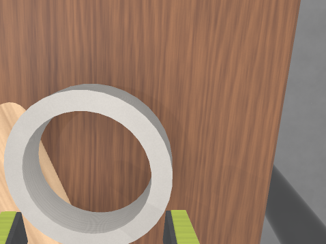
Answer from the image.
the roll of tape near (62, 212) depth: 20 cm
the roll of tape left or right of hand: left
